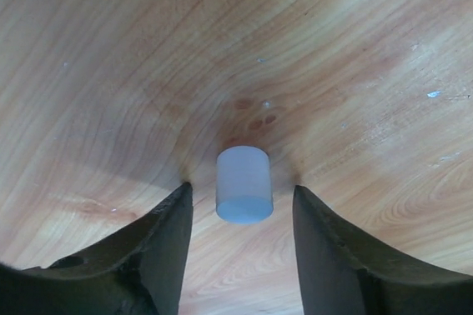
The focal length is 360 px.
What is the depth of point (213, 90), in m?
0.105
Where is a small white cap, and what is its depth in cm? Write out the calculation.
Location: (243, 172)
Edge pixels: (244, 146), (244, 224)
Apparent span = 224 − 146 = 78 px
True span ≈ 2.7 cm
Distance = focal length × true span ÷ apparent span = 360 × 2.7 ÷ 78 = 12.5 cm
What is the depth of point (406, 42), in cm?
9.3
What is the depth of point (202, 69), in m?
0.098
